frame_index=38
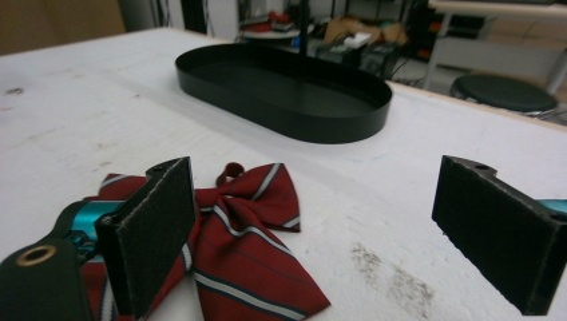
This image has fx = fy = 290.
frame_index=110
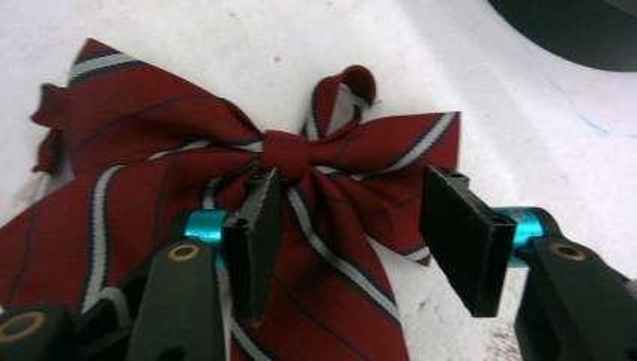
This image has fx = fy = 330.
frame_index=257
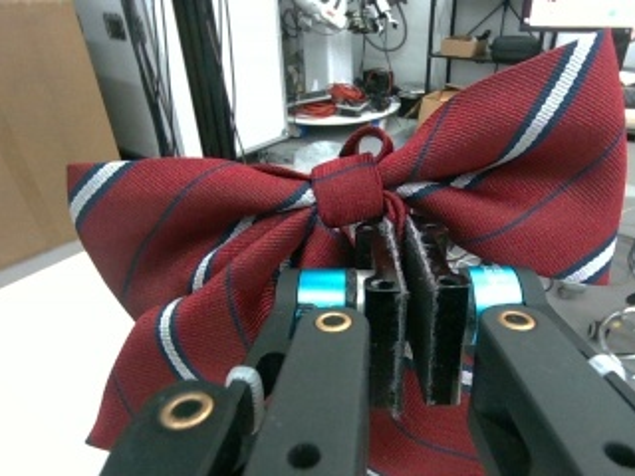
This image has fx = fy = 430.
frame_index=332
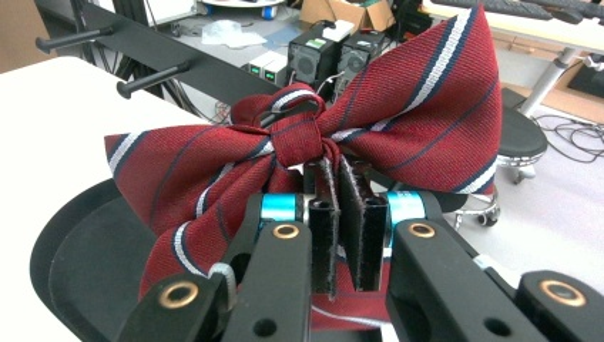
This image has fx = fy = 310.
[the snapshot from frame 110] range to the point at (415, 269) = 12.4 centimeters.
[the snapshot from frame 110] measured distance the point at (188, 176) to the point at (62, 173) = 4.9 centimeters.
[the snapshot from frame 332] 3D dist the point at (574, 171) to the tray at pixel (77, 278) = 201.9 centimeters.
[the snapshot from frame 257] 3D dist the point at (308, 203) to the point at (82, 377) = 39.4 centimeters.
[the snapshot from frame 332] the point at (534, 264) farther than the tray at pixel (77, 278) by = 84.7 centimeters.
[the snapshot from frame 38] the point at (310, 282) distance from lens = 16.3 centimeters.
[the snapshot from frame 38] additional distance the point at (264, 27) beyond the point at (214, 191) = 255.0 centimeters.
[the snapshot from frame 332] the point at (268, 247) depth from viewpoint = 6.5 centimeters.
